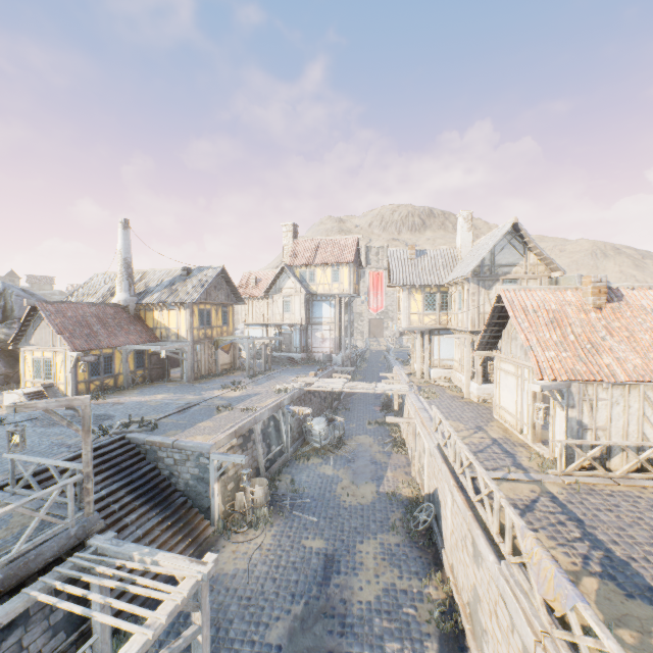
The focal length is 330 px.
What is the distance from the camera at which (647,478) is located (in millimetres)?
9586

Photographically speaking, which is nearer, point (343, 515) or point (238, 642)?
point (238, 642)

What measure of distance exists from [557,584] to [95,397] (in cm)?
2197

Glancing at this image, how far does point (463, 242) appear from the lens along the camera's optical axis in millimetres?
23578

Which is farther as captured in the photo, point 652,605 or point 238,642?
point 238,642

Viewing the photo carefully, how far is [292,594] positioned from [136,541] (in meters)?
5.30

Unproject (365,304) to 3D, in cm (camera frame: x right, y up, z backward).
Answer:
(800, 447, -6650)

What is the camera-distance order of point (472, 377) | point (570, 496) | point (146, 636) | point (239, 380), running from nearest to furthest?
point (146, 636)
point (570, 496)
point (472, 377)
point (239, 380)

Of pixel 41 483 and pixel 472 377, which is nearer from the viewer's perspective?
pixel 41 483

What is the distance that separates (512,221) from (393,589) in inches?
677

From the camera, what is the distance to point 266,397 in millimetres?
19625

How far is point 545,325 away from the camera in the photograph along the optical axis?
37.3 feet

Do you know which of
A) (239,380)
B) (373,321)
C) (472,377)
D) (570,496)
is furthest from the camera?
(373,321)

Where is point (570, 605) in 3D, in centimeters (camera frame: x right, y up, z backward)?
(332, -379, -443)

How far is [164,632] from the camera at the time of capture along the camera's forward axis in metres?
8.53

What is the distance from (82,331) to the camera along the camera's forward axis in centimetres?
2009

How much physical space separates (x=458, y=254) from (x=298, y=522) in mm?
20085

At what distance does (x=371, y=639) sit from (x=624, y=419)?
9.55 m

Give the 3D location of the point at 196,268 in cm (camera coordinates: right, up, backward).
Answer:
(-1073, 476, -2694)

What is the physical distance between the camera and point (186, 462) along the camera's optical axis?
12789 millimetres

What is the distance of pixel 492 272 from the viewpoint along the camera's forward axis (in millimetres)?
18234

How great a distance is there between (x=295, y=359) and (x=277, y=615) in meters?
24.5

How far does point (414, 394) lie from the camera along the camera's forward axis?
1966 centimetres
